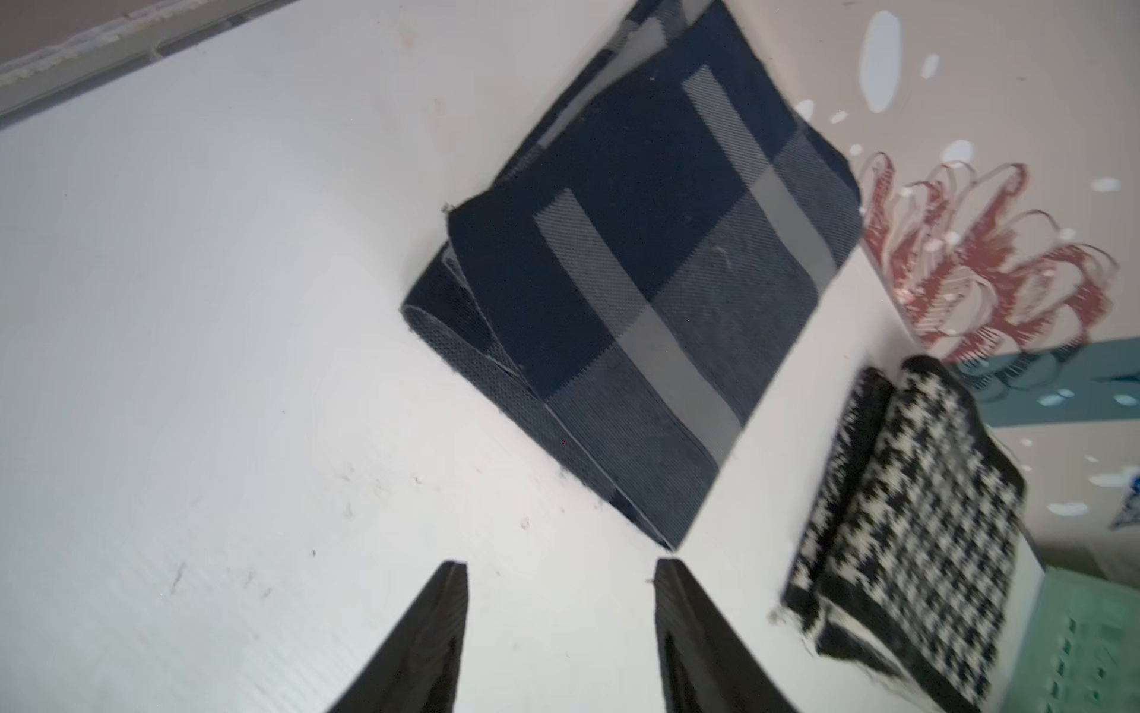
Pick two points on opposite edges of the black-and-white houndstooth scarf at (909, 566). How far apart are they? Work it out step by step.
True size ≈ 20.7 cm
Edges: (874, 674), (967, 392)
Size in the image = √((967 - 874)² + (674 - 392)²) = 297 px
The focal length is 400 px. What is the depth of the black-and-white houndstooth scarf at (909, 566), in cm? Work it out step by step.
Distance = focal length × true size / size in the image = 400 × 20.7 / 297 = 27.9 cm
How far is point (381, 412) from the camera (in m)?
0.204
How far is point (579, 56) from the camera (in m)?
0.263
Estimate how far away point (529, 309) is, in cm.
21.5
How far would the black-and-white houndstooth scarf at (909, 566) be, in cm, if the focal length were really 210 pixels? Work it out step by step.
Distance = focal length × true size / size in the image = 210 × 20.7 / 297 = 14.6 cm
